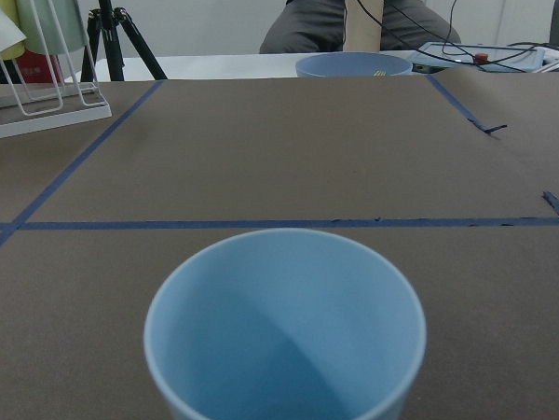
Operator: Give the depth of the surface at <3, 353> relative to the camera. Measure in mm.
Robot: 220 millimetres
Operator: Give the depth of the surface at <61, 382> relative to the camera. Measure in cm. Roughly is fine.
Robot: 20 centimetres
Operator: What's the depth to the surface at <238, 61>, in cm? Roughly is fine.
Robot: 121 centimetres
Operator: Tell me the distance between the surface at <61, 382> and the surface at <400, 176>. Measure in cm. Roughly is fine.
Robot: 28 centimetres
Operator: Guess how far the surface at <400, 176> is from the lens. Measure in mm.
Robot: 367 millimetres
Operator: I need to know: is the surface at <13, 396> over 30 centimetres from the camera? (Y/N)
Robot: N
